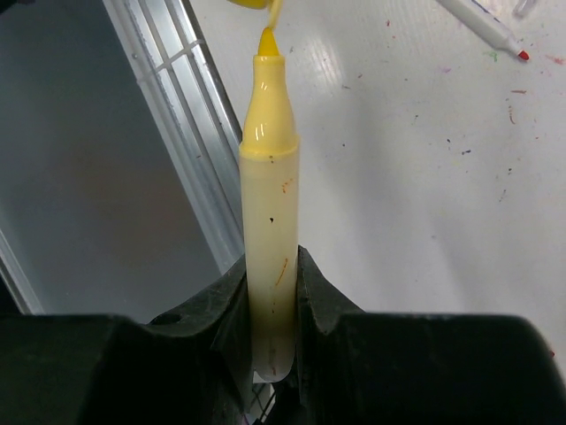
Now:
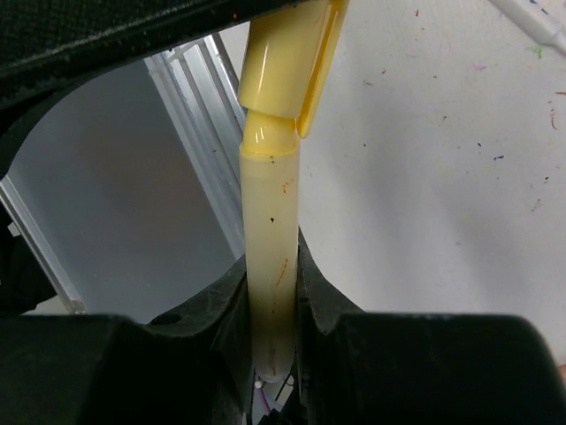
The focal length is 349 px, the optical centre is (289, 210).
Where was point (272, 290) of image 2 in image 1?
moved
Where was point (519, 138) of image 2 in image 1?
[483, 133]
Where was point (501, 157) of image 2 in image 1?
[469, 151]
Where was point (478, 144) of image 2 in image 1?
[448, 140]
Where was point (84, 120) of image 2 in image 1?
[68, 131]
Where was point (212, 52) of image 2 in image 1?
[200, 62]
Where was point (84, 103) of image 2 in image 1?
[70, 113]
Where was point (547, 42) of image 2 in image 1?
[501, 46]
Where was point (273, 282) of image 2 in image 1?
moved
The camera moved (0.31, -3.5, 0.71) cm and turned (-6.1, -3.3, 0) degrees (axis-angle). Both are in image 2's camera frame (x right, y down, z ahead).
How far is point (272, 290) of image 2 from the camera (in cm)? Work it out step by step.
Same point in image 1: it moved, so can't triangulate
Estimated depth ≈ 9.6 cm
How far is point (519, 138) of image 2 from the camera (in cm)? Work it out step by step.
Same point in image 1: (483, 133)
Lens distortion: small
With the camera's turn undone = (483, 133) rotated by (6.1, 3.3, 0) degrees = (517, 89)
Shift in y = 89 - 138 = -49 px
Pixels from centre = 89 - 210 = -121 px
Depth = (focal length * move down - pixels from centre * move ahead) / shift = (349 * (-3.5) - (-121) * 0.71) / (-49) = (-1221.5 - (-85.91)) / (-49) = -1135.59 / (-49) = 23.2 cm
